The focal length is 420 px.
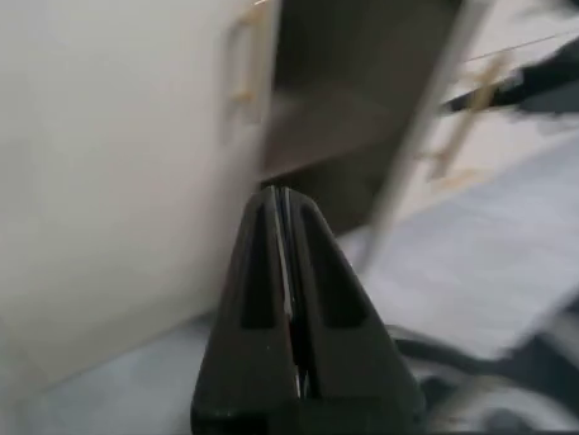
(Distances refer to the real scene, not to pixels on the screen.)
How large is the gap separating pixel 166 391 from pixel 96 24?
0.701 metres

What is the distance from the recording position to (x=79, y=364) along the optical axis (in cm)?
67.7

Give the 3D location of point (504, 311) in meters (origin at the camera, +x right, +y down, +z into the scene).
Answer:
(0.544, 0.239, 1.104)

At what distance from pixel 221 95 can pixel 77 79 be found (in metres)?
0.157

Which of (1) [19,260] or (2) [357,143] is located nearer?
(1) [19,260]

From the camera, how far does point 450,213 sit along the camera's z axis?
4.224 feet

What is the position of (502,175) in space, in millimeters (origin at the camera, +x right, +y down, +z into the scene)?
(702, -138, 1451)

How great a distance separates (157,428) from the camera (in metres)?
0.759

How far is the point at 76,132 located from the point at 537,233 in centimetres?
132.7

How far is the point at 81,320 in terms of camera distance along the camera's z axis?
58.8 cm

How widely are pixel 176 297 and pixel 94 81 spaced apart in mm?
447

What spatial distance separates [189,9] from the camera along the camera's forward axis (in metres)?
0.371

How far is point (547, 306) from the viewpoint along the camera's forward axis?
1.146 metres

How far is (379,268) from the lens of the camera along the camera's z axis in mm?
1109

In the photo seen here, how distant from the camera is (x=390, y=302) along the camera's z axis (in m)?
1.049

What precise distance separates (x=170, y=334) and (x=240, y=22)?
0.612 meters

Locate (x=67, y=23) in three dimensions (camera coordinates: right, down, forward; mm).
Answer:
(-176, -154, 314)

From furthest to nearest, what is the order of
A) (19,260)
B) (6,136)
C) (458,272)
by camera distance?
(458,272) > (19,260) > (6,136)

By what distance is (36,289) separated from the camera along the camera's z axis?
1.604ft

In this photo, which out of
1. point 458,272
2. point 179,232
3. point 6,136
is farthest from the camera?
point 458,272

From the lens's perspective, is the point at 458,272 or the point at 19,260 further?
the point at 458,272

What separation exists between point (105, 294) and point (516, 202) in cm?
127.3
